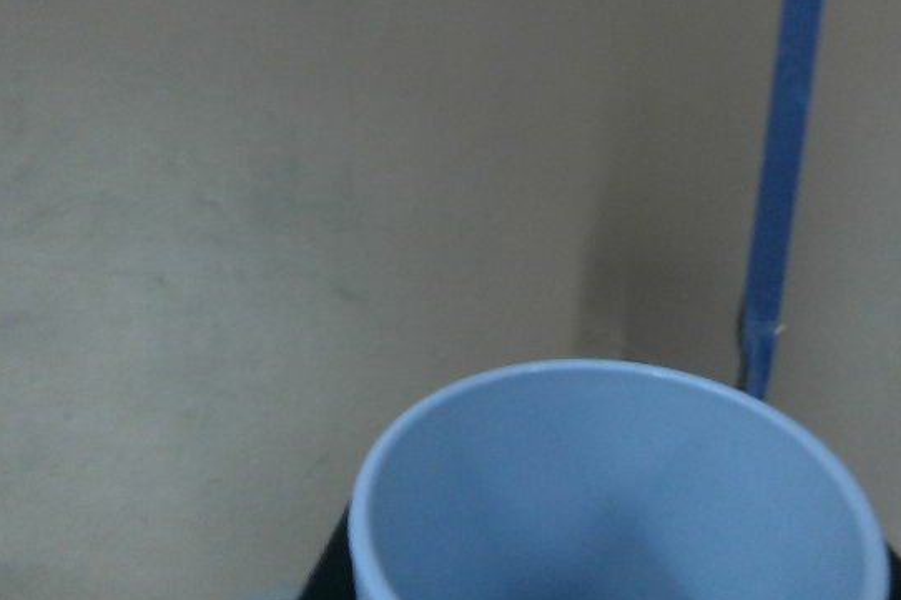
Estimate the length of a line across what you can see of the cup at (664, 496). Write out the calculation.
Real size ~ 8.0 cm
Opposite edges: (353, 496), (863, 496)
Size in pixels = 863 - 353 = 510 px
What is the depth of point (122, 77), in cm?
19.2
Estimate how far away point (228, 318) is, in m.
0.203
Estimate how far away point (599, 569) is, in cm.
14.7
